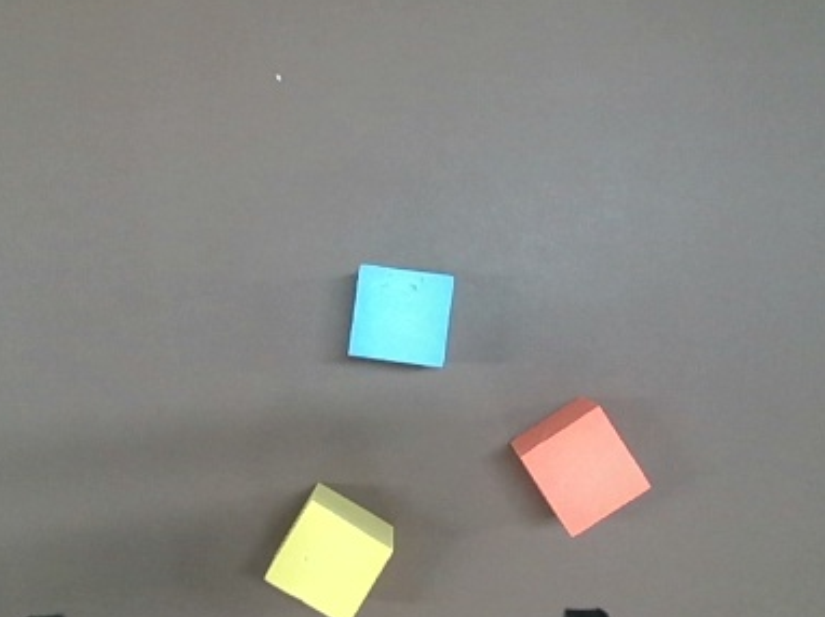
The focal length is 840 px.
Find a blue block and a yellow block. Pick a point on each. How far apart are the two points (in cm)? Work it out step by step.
Blue block: pixel (402, 307), depth ≈ 53.2 cm
Yellow block: pixel (335, 551), depth ≈ 53.2 cm
Offset in the image plane ≈ 16.1 cm
Depth offset = 53.2 − 53.2 = 0.0 cm
Distance = √(offset in the image plane² + depth offset²) = √(16.1² + 0.0²) = 16.1 cm
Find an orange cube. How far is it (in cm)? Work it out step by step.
Pixel: (579, 464)
Edges: (539, 490), (621, 438)
Apparent size = √((621 − 539)² + (490 − 438)²) = 97 px
Real size ≈ 6.2 cm
Distance from the camera = focal length × real size ÷ apparent size = 840 × 6.2 ÷ 97 = 53.7 cm
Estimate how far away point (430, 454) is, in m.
0.590
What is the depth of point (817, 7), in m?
0.582
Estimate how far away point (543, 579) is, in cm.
59.0
